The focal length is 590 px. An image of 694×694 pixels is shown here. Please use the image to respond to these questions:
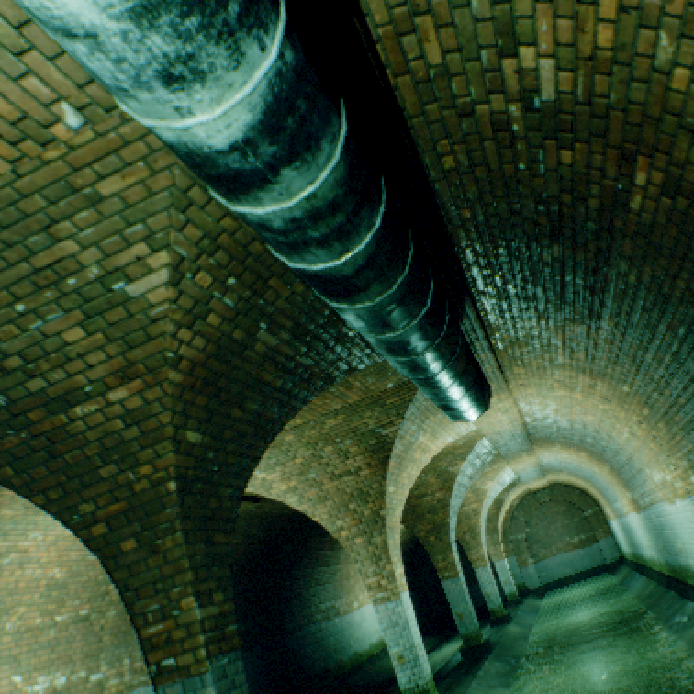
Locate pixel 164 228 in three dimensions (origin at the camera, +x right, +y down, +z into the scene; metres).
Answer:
(-0.99, -0.62, 3.65)

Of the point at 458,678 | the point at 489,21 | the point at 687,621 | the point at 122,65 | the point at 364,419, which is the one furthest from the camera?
the point at 458,678

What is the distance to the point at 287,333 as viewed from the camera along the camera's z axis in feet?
16.5

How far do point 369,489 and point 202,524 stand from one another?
14.6ft

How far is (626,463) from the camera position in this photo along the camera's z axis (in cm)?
1145

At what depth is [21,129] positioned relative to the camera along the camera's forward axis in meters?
3.12

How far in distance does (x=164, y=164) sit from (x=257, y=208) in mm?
1167

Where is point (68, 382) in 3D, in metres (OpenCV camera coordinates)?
(-1.80, 0.28, 4.23)

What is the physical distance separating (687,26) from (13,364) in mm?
4167

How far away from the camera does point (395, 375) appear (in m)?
7.27

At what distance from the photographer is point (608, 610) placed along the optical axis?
48.9 ft

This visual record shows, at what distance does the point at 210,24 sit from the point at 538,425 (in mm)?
11642

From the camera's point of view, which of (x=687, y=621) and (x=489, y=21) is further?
(x=687, y=621)

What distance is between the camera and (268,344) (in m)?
4.92

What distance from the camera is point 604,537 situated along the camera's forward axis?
24666 mm

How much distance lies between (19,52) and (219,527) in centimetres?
331

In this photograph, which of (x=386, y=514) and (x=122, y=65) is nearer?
(x=122, y=65)

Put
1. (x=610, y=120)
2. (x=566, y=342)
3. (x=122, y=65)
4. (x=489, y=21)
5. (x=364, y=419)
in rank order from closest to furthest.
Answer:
(x=122, y=65), (x=489, y=21), (x=610, y=120), (x=566, y=342), (x=364, y=419)

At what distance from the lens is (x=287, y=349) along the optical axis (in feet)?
16.9

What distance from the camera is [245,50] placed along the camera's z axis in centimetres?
191

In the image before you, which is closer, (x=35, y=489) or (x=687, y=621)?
(x=35, y=489)

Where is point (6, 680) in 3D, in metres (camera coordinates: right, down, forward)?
(-4.54, 4.53, 8.06)

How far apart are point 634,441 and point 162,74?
962 cm
